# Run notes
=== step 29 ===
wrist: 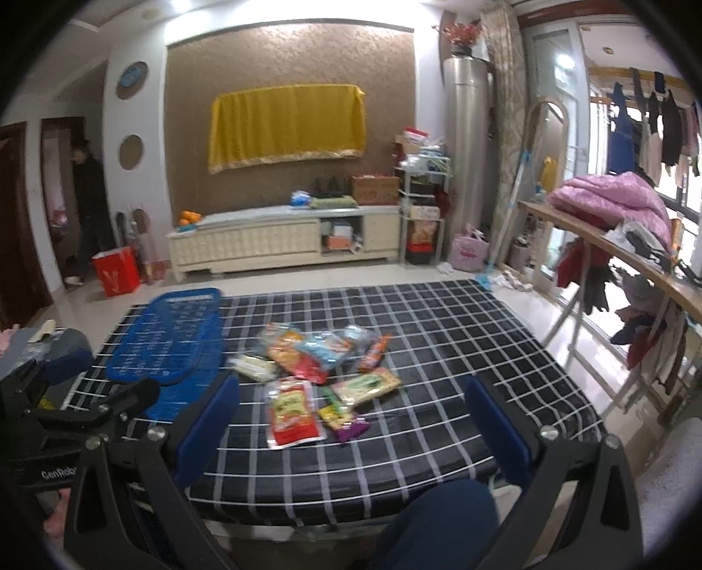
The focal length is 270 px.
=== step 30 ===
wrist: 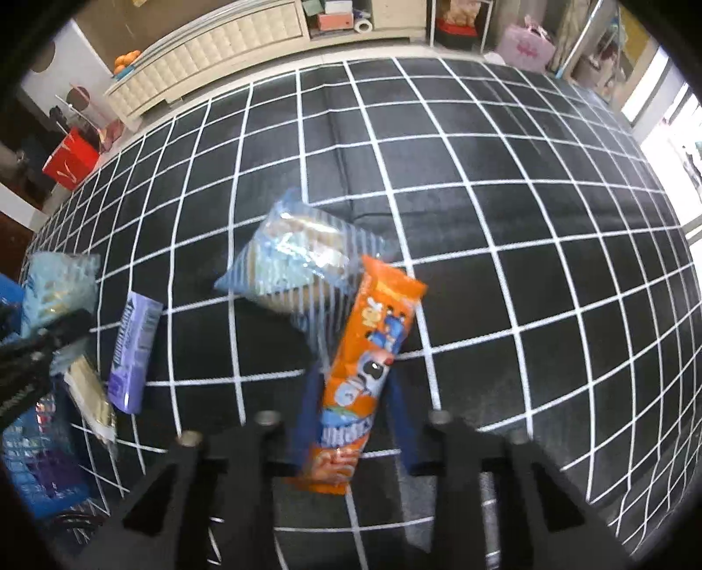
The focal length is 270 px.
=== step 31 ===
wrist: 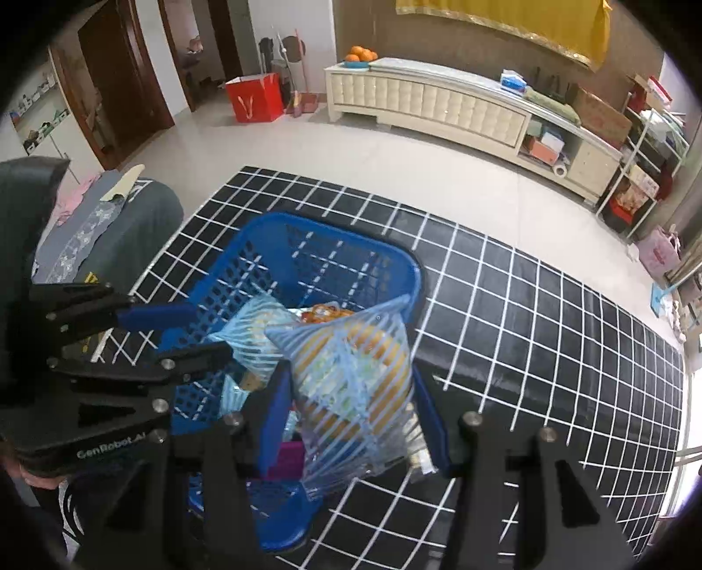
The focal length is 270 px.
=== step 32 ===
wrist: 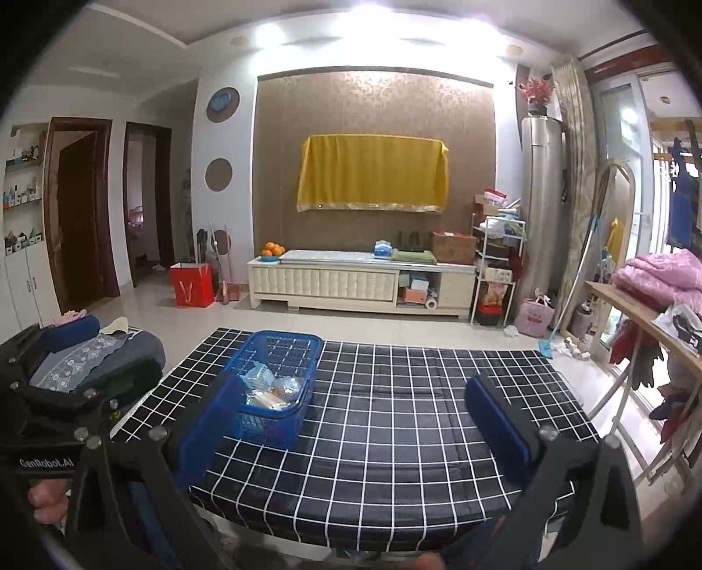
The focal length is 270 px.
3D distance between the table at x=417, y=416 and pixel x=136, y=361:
57 cm
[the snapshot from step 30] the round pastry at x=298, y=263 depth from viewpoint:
12 cm
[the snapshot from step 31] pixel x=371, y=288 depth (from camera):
28 cm
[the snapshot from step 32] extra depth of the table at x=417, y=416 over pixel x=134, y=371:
46 cm
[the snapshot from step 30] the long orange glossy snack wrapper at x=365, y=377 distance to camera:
10 cm
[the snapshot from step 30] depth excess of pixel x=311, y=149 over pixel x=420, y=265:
3 cm
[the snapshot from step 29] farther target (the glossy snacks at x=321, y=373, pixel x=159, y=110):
pixel x=159, y=110
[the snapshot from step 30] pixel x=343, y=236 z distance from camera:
13 cm
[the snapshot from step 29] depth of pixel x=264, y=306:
70 cm
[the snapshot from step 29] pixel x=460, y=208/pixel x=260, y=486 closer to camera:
pixel x=260, y=486
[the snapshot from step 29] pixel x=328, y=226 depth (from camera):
190 cm
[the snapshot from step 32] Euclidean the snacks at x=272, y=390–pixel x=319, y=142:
197 cm
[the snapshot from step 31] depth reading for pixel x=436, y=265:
37 cm
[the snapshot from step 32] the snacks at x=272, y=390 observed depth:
56 cm
